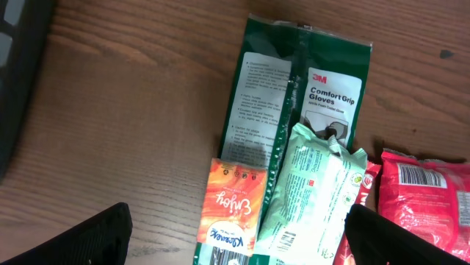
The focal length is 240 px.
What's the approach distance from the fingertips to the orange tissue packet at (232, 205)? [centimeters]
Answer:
Roughly 8.5 centimeters
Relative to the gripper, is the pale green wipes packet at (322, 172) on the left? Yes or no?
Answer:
No
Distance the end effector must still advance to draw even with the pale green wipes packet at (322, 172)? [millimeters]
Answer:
Roughly 107 millimeters
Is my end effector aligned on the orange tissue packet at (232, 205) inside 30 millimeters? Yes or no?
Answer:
No
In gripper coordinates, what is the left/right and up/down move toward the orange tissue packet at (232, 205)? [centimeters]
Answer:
0.3 centimeters left / 7.2 centimeters down
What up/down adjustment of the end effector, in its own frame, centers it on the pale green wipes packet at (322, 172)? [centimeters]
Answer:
5.4 centimeters down
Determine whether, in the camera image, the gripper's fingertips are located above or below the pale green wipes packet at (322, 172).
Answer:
Below
